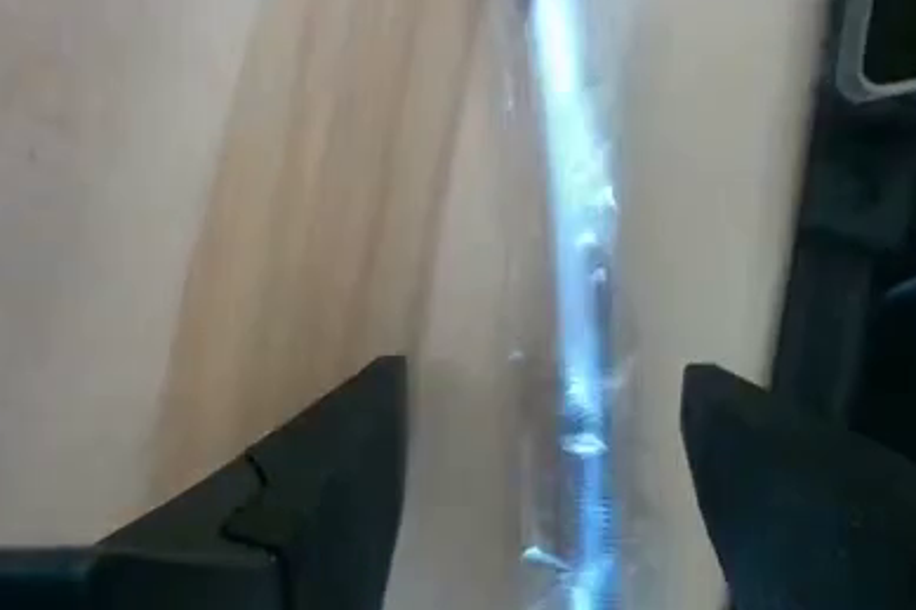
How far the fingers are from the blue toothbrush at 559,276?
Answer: 1.9 centimeters
